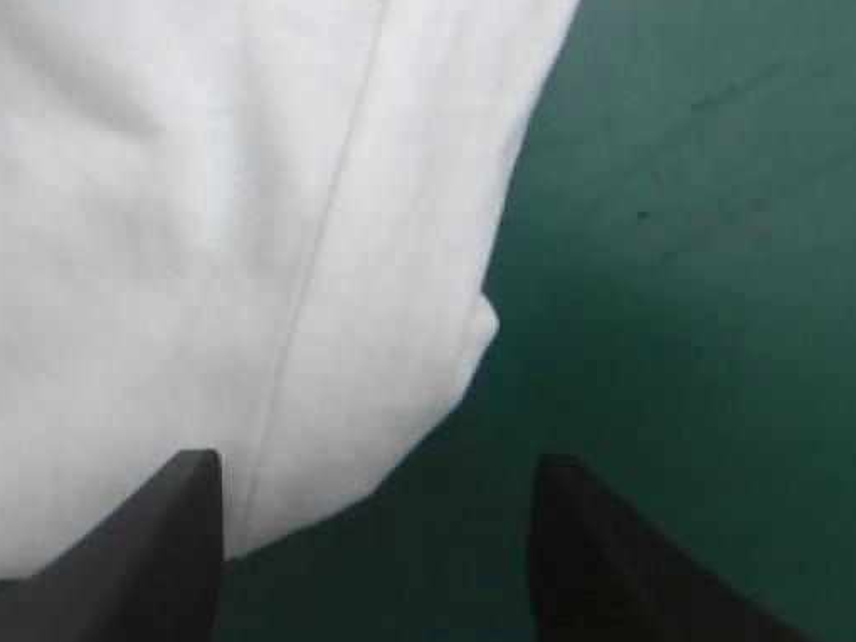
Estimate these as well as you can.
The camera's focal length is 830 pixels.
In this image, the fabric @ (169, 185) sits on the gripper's left.
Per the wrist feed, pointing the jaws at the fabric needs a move up.
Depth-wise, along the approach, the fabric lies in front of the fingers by 3 cm.
